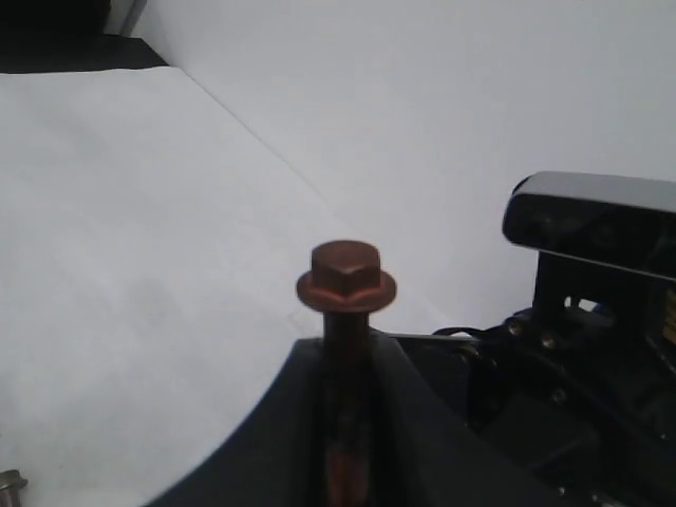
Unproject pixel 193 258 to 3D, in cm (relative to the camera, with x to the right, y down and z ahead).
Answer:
(-13.6, 2.5, 48.9)

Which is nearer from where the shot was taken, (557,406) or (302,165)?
(557,406)

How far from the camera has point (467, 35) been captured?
54.2 centimetres

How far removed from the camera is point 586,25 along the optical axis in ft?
1.620

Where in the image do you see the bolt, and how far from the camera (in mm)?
(344,284), 98 mm

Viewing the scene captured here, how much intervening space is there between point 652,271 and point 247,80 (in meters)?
0.589

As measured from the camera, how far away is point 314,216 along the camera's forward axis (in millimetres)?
661

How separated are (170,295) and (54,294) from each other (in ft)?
0.302

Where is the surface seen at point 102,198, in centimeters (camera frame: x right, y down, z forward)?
(-21.0, -2.9, 46.7)

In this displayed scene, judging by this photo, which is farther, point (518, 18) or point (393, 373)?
point (518, 18)

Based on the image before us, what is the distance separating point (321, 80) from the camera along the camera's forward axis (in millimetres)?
628

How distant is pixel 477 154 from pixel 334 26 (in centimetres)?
22.0

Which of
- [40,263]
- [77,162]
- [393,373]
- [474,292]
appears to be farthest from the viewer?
[474,292]

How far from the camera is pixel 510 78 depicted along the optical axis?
21.12 inches

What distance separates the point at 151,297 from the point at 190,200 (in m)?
0.136

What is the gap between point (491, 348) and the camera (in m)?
0.181

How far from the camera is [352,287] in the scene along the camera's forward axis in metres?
0.098

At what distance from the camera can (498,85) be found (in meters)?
0.543
